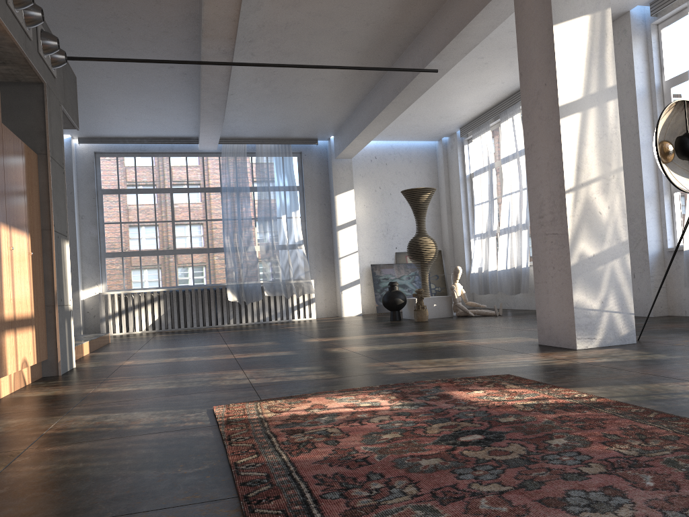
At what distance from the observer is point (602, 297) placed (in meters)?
4.97

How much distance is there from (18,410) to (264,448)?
221 centimetres

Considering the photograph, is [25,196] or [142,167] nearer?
[25,196]

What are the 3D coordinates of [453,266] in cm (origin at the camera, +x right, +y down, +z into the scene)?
(194, -12, 1389)

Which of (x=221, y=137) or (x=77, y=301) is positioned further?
(x=221, y=137)

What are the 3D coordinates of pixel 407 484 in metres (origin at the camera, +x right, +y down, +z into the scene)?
(0.12, 0.66, 1.84)

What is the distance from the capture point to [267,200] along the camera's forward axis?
42.3 ft

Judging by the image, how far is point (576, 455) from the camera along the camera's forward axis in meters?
2.02

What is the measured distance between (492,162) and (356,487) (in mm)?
10779

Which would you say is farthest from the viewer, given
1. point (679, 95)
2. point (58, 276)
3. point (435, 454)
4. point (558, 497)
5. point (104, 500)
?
point (679, 95)

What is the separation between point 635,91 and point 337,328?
17.6ft

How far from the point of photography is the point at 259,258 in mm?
12995

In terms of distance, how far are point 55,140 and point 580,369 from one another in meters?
5.22

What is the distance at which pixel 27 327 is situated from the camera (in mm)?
4870

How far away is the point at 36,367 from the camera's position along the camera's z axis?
5264mm

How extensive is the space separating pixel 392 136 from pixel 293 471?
39.5ft

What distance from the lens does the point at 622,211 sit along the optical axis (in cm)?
507

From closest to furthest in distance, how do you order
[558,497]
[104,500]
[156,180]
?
1. [558,497]
2. [104,500]
3. [156,180]

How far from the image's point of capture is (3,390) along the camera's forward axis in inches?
171

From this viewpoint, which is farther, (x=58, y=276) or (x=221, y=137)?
(x=221, y=137)

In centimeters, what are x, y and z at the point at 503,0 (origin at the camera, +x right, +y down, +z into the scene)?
(137, -278, 612)

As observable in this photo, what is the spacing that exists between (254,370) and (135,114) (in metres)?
7.49

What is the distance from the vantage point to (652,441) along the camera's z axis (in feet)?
6.94
